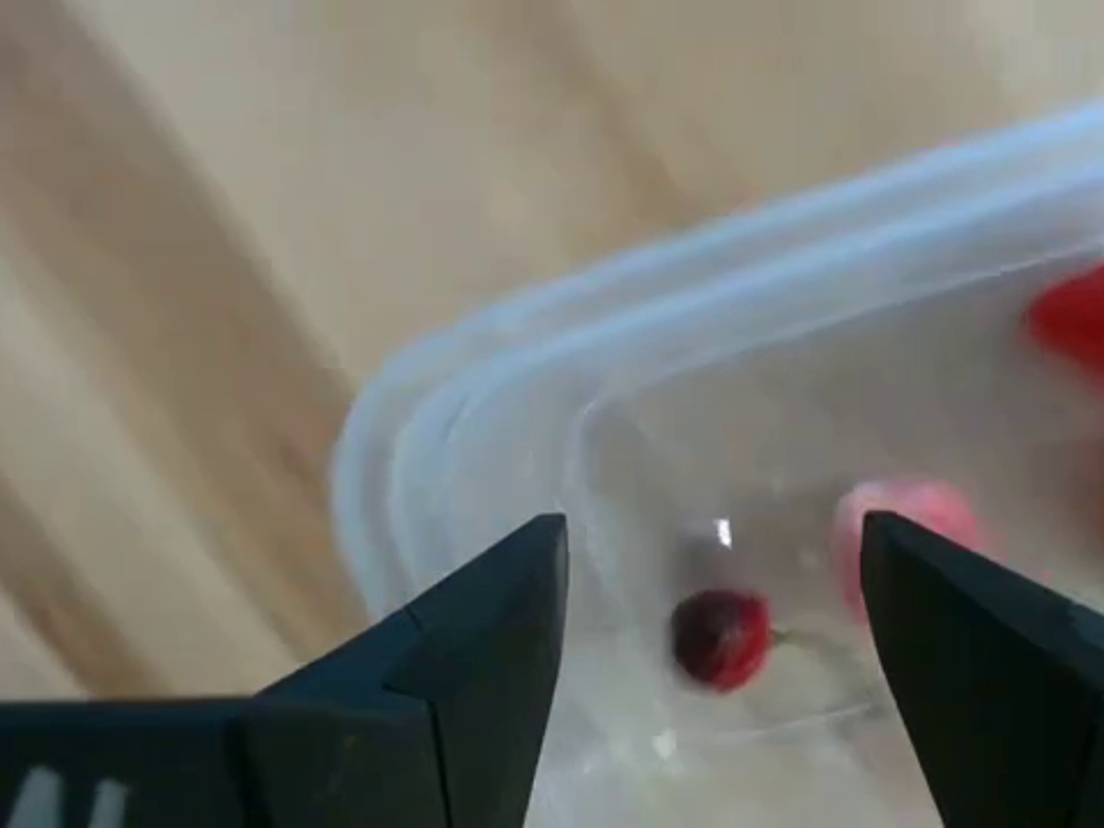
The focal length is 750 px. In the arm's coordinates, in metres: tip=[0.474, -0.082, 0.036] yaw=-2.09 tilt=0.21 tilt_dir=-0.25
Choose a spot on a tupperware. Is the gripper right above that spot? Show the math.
Tupperware: pixel (785, 357)
Where the gripper would land: (712, 489)
Gap right in the picture: about 0.013 m
Gap up in the picture: about 0.026 m
Picture right, in the arm's axes = (cos(yaw), sin(yaw)) = (cos(-2.09), sin(-2.09)) = (-0.496, -0.868)
Picture up, in the arm's axes = (-sin(yaw), cos(yaw)) = (0.868, -0.496)
Move = gap right * picture right + gap up * picture up = 0.013 * (-0.496, -0.868) + 0.026 * (0.868, -0.496) = (0.016, -0.024) m
Goal = tip + move = (0.474, -0.082) + (0.016, -0.024) = (0.490, -0.106) m
Distance to move = sqrt(0.016^2 + (-0.024)^2) = 0.029 m
Lined up (within 0.02 m)? 0.029 >= 0.02, so no
